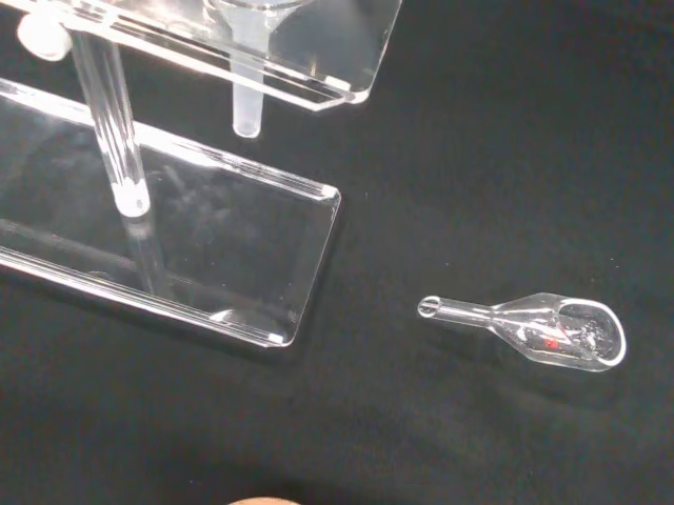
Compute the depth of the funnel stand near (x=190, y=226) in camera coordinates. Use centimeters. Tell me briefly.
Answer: The depth of the funnel stand near (x=190, y=226) is 33.6 cm.
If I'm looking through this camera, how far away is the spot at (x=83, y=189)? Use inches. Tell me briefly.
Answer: The estimated depth of the spot at (x=83, y=189) from the camera is 13.2 in.
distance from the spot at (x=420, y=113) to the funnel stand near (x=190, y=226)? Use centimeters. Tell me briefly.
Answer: The 3D distance between the spot at (x=420, y=113) and the funnel stand near (x=190, y=226) comes to 15.7 cm.
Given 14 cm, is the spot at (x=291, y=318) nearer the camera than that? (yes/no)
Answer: No
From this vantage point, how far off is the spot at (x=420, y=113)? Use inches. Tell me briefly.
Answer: Seen from the camera, the spot at (x=420, y=113) lies at a depth of 15.5 in.
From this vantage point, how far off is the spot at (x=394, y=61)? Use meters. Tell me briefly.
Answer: From where the picture was taken, the spot at (x=394, y=61) is about 0.408 m away.
